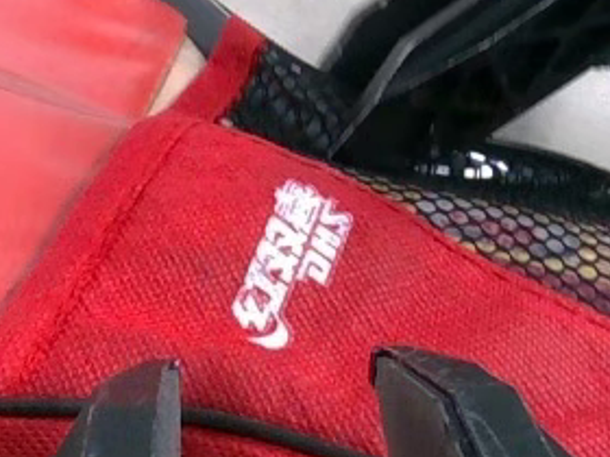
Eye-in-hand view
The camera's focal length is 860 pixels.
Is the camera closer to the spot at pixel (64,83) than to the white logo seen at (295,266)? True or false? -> false
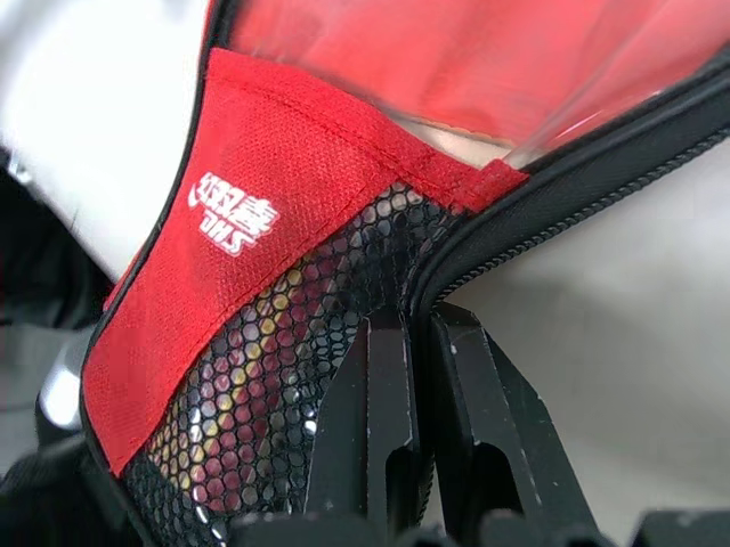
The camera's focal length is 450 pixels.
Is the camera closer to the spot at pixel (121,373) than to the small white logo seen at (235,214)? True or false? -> false
